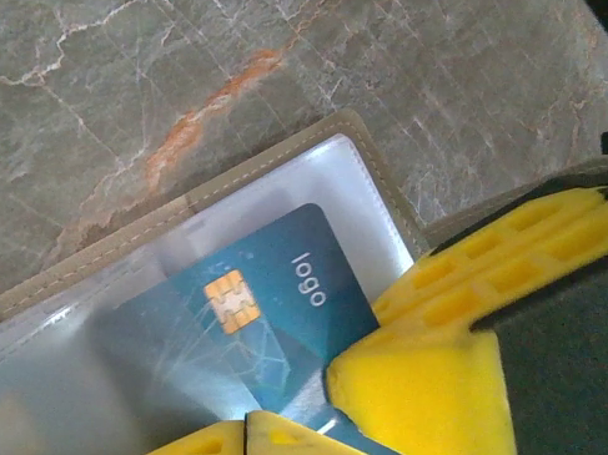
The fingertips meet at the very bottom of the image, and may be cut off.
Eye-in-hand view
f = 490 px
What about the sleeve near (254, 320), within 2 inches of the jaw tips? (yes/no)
Yes.

